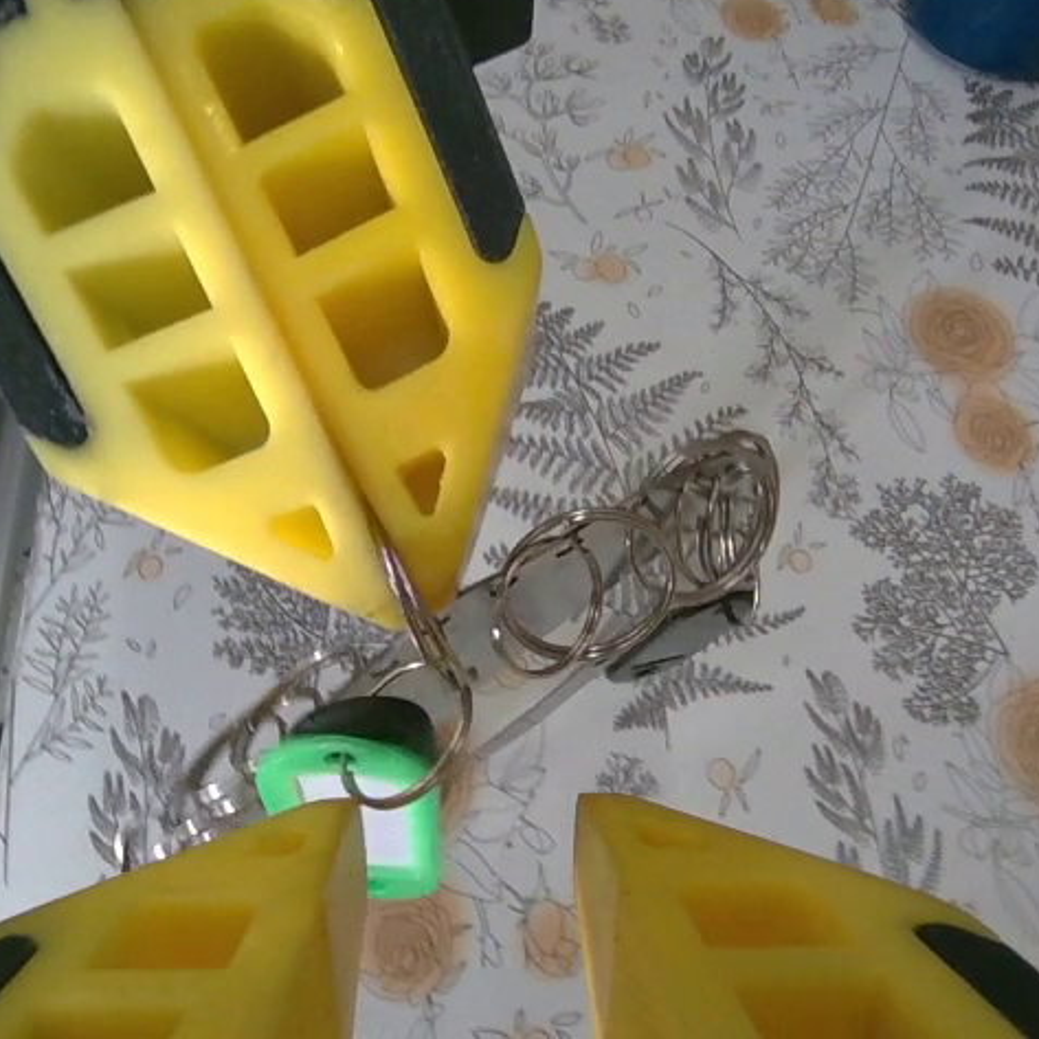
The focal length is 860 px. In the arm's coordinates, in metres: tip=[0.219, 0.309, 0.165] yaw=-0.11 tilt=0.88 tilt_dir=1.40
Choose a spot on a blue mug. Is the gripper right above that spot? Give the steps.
Blue mug: at (1004, 29)
Going straight down, the gripper lands at: (432, 883)
Offset right in the picture ~ 0.233 m
Offset up in the picture ~ 0.311 m
Picture right, in the arm's axes = (cos(yaw), sin(yaw)) = (cos(-0.11), sin(-0.11)) = (0.994, -0.110)
Picture up, in the arm's axes = (-sin(yaw), cos(yaw)) = (0.110, 0.994)
Move = offset right * picture right + offset up * picture up = 0.233 * (0.994, -0.110) + 0.311 * (0.110, 0.994) = (0.266, 0.284) m
New position = tip + move = (0.219, 0.309) + (0.266, 0.284) = (0.485, 0.593) m
Distance to move = sqrt(0.266**2 + 0.284**2) = 0.389 m
Lined up (within 0.02 m)? 0.389 >= 0.02, so no
